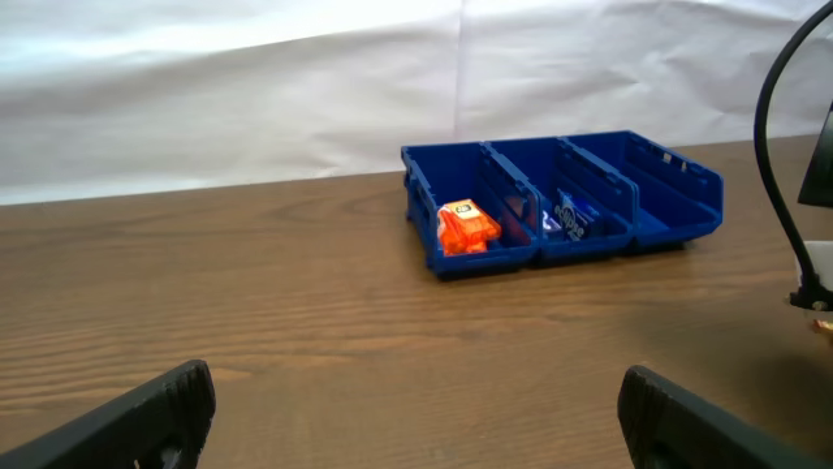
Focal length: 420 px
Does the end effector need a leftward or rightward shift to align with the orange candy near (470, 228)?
right
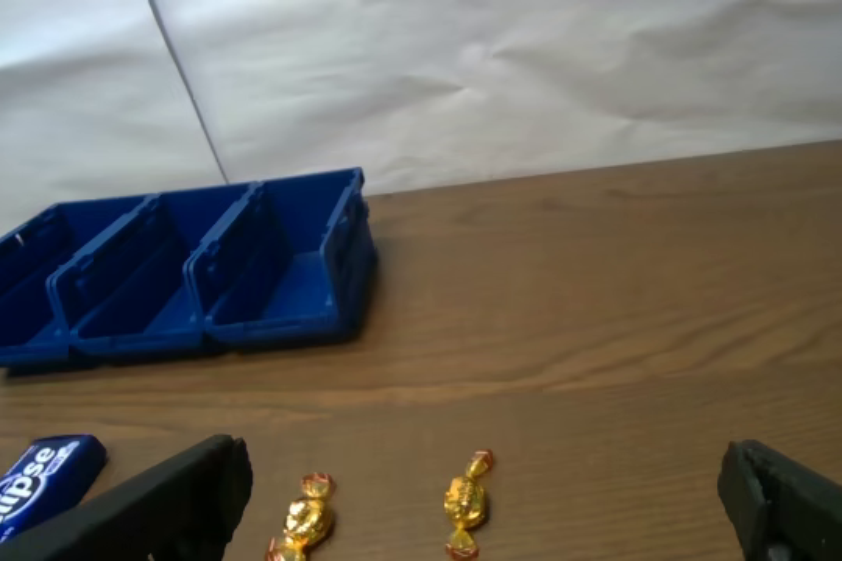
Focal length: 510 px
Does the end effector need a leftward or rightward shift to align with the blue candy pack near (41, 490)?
left
